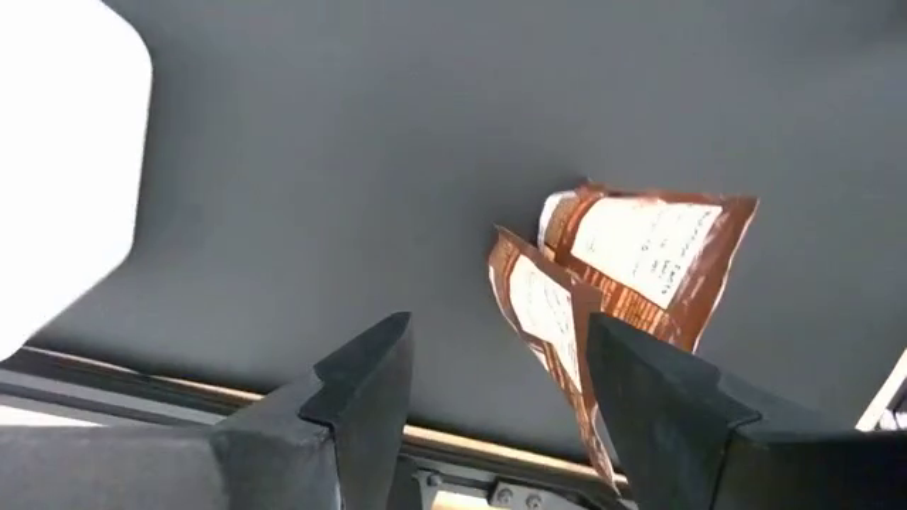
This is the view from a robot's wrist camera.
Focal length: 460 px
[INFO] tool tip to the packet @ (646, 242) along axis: 7.7 centimeters
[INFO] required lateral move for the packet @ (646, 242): Right
